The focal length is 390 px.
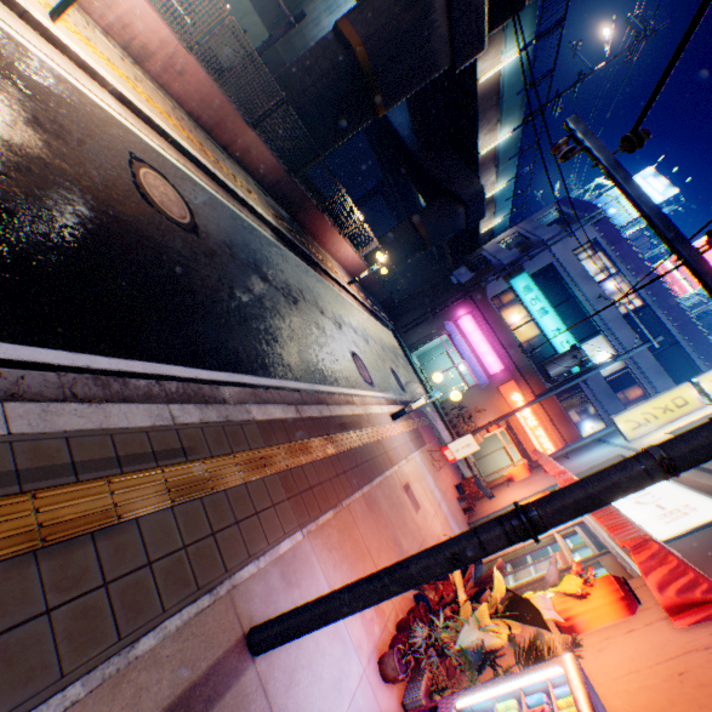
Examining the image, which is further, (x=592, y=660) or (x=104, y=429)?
(x=592, y=660)

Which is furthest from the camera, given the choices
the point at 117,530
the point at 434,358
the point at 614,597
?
the point at 434,358

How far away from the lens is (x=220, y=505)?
3.64 meters

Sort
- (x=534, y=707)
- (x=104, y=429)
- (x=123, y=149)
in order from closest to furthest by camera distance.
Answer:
(x=104, y=429) → (x=534, y=707) → (x=123, y=149)

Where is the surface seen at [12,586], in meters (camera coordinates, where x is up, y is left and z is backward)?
(-1.20, 1.80, -2.02)

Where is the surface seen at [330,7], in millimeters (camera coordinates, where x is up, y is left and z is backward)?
(17747, 1321, -19451)

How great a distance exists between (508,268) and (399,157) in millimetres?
10862

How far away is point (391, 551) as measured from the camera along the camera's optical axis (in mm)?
6626

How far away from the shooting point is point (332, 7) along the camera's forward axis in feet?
64.0

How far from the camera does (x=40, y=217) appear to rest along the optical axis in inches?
150

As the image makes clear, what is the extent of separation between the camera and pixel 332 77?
1240cm

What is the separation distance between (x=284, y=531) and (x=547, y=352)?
2623 centimetres

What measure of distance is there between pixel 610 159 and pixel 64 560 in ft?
14.6

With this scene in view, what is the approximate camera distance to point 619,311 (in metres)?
25.5

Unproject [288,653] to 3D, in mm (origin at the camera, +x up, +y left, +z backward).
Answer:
(-2614, 603, -3452)

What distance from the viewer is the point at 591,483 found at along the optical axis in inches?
101

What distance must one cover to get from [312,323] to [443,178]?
18.3 meters

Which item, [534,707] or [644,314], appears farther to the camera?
[644,314]

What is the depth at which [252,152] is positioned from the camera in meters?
11.5

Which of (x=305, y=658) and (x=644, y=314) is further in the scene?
(x=644, y=314)

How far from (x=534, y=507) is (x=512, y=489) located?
13785 mm

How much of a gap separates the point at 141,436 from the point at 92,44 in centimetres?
760

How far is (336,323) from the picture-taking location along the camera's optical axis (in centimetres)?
1325
